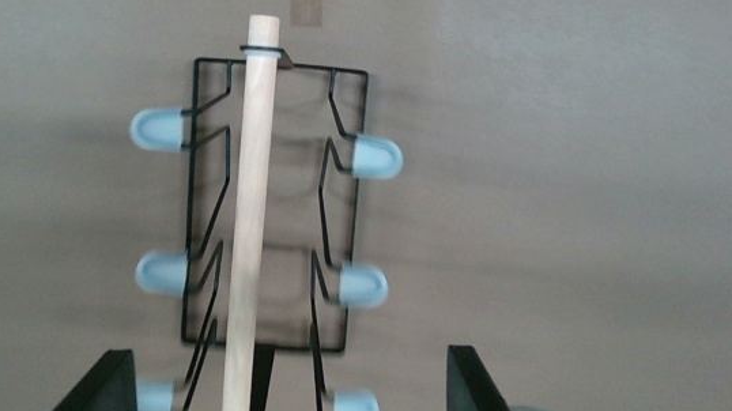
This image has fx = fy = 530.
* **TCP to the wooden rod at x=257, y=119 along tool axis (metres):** 0.072
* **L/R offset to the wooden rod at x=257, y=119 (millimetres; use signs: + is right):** -20
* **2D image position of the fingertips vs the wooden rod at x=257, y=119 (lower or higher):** lower
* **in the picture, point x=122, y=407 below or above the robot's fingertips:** below
